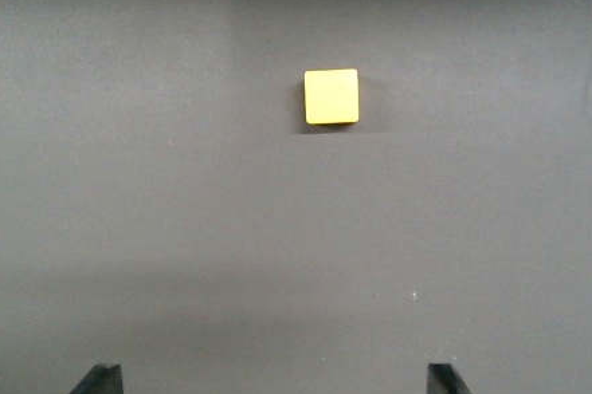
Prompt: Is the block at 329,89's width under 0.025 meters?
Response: No

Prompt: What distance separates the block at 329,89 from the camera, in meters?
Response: ~0.489 meters

